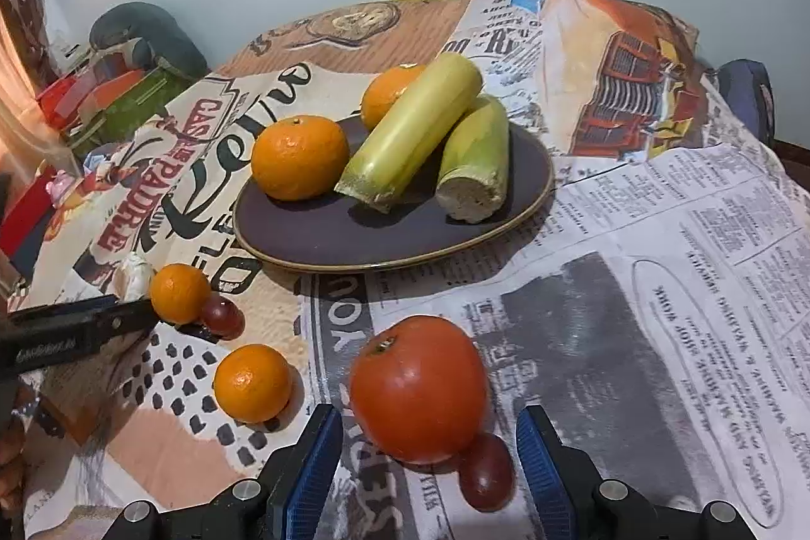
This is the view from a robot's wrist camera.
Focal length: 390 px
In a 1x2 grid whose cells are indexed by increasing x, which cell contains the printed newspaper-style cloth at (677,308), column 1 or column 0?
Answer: Column 1
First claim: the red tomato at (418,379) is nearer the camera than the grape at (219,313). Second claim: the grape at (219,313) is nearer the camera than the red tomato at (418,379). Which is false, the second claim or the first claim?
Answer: The second claim
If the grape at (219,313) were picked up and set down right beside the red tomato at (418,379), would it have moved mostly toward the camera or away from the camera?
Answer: Toward the camera
